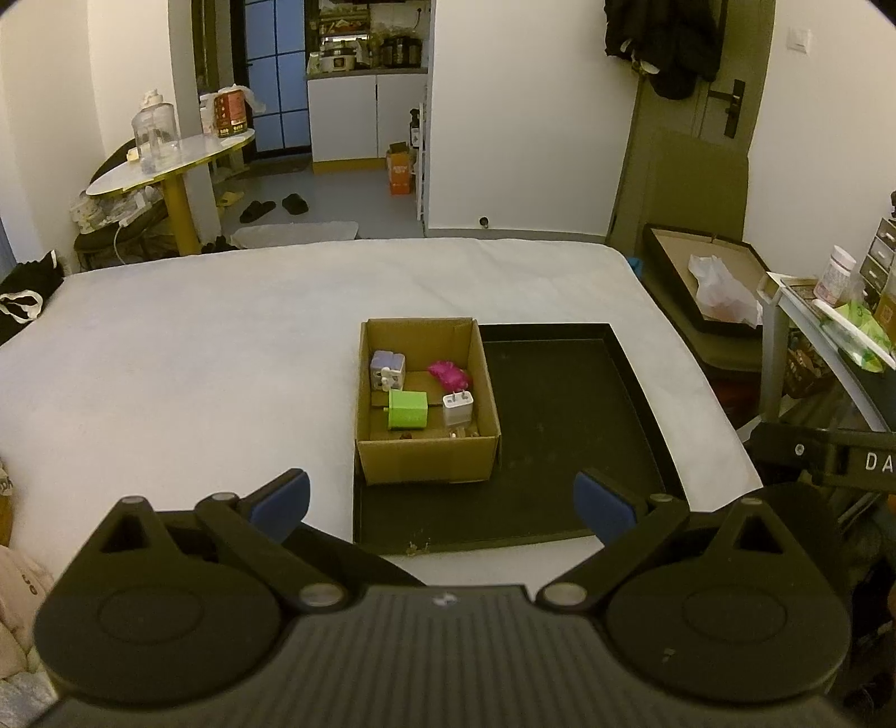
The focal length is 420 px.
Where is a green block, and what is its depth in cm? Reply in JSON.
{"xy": [409, 407], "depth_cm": 50.3}
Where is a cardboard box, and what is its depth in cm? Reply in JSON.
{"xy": [430, 453], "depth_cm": 42.3}
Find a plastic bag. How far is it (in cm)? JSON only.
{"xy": [723, 299], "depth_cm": 73.3}
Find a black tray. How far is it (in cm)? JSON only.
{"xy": [574, 407], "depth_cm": 57.8}
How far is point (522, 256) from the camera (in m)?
0.896
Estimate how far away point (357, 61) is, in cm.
220.2
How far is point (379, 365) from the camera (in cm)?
54.7
